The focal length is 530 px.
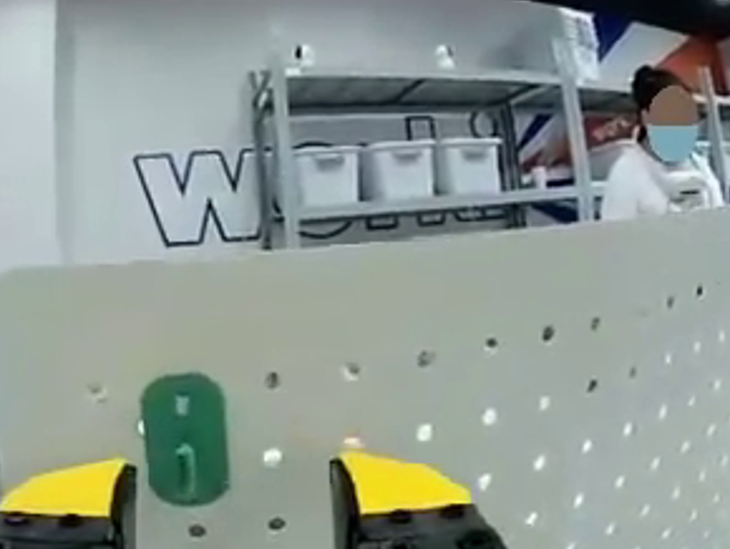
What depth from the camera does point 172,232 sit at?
2421 millimetres

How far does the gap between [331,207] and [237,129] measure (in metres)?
0.781

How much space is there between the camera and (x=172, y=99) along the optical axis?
7.886 ft

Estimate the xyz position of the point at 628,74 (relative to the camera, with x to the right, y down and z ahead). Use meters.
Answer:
(2.064, -1.369, 3.452)

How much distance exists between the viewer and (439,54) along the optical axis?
2241 millimetres

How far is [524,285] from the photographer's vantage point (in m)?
0.186

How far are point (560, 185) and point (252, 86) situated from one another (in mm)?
1687

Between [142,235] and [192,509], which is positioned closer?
[192,509]

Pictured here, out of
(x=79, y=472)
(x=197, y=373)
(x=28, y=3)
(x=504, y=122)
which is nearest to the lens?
(x=79, y=472)

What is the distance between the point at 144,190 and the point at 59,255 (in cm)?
55.0

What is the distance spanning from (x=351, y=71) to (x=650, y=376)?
207.1 cm

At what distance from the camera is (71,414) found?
139mm

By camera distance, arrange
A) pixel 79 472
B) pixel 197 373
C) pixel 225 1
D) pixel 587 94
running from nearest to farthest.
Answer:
pixel 79 472, pixel 197 373, pixel 225 1, pixel 587 94

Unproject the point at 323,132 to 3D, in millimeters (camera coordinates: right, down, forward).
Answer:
(-201, -727, 2668)

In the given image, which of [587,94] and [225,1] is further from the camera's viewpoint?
[587,94]

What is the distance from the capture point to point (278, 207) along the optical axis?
2449mm

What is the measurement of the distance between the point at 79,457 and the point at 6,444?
2.4 centimetres

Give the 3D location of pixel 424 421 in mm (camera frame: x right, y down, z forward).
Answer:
(22, 49, 176)

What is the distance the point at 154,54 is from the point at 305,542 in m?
2.708

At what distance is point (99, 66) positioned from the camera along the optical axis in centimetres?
226.8

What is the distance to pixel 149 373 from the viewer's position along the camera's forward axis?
5.74 inches

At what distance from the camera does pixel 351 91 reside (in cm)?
234.1

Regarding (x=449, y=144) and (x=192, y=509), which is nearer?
(x=192, y=509)
